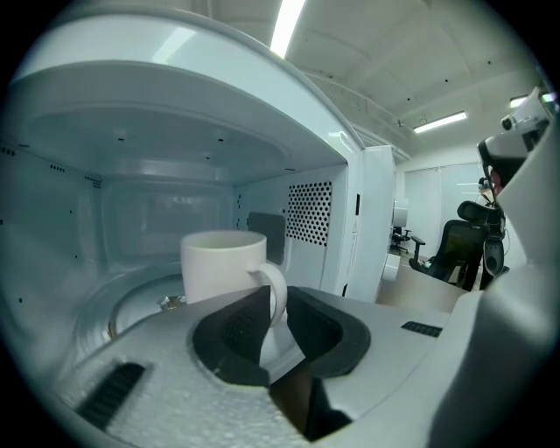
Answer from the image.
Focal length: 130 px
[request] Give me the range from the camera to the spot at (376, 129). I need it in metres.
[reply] 2.503 metres
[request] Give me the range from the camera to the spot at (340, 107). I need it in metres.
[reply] 2.288 metres
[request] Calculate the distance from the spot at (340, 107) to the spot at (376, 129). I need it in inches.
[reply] 44.4 inches
